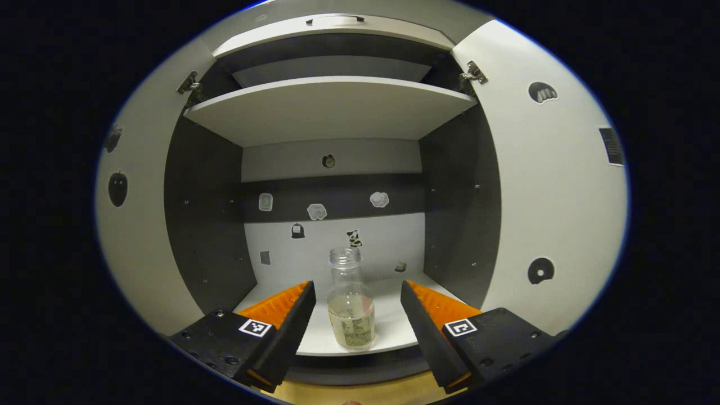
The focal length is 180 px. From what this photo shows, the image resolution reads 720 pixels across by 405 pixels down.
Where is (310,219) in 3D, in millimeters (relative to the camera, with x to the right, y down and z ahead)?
(-117, 36, 418)

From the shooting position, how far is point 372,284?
16.99 inches

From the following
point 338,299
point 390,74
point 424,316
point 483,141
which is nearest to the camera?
point 424,316

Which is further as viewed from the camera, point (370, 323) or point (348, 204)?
point (348, 204)

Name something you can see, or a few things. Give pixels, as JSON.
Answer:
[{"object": "clear glass bottle", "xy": [351, 315]}]

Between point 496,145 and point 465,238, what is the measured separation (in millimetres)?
194

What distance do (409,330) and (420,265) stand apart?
0.817 feet

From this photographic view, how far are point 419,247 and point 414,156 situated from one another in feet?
0.915

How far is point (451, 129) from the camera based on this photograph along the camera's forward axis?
0.294 meters

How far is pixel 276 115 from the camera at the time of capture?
0.841 feet

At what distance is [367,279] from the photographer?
0.440 m

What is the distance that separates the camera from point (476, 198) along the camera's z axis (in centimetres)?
25.7

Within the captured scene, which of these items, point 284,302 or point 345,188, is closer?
point 284,302

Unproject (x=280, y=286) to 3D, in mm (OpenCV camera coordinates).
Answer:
(-216, 250, 414)

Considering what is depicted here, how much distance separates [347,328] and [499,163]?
31.6 centimetres

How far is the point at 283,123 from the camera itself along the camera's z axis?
0.298 meters

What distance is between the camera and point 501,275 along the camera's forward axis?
0.177 m

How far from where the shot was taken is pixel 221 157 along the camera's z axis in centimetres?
29.2
